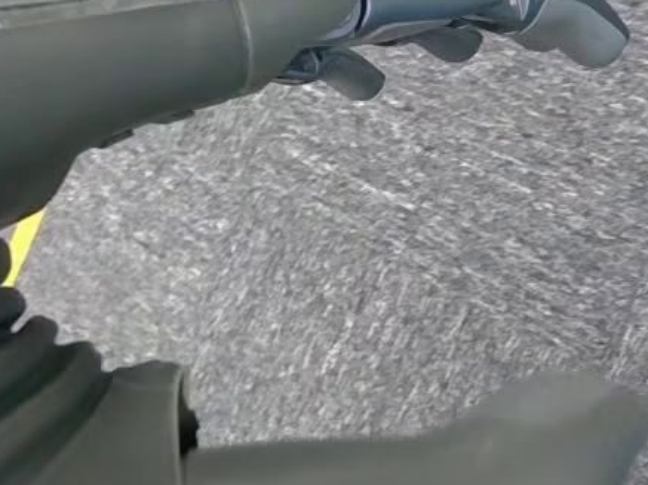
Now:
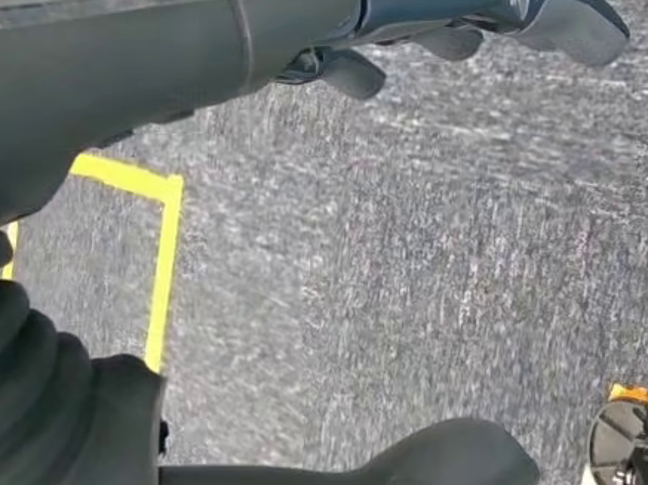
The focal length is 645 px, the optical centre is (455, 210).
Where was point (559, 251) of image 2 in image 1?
[433, 329]
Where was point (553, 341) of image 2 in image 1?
[407, 413]
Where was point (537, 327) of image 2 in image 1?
[395, 395]
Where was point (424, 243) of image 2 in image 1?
[307, 286]
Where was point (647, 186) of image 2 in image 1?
[526, 290]
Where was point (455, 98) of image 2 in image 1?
[372, 156]
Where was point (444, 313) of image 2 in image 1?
[308, 359]
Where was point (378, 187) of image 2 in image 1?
[275, 218]
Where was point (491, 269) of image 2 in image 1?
[365, 328]
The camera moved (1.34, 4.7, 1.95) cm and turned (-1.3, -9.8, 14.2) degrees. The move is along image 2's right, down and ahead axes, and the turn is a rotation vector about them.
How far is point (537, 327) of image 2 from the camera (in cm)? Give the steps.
In image 1: (395, 395)
Lens distortion: small
Without the rotation = (395, 395) rotated by (1.3, 9.8, -14.2) degrees = (550, 376)
Shift in y = 376 - 327 = 49 px
Pixels from centre = 376 - 210 = 166 px
Depth = (focal length · move down - pixels from centre · move ahead) / shift = (645 · 4.7 - 166 · 1.95) / 49 = (3031.5 - 323.7) / 49 = 2707.8 / 49 = 55.3 cm
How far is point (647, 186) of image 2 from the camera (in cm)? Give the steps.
In image 1: (526, 290)
Lens distortion: small
Without the rotation = (526, 290) rotated by (1.3, 9.8, -14.2) degrees = (656, 243)
Shift in y = 243 - 186 = 57 px
Pixels from centre = 243 - 210 = 33 px
Depth = (focal length · move down - pixels from centre · move ahead) / shift = (645 · 4.7 - 33 · 1.95) / 57 = (3031.5 - 64.35) / 57 = 2967.15 / 57 = 52.1 cm
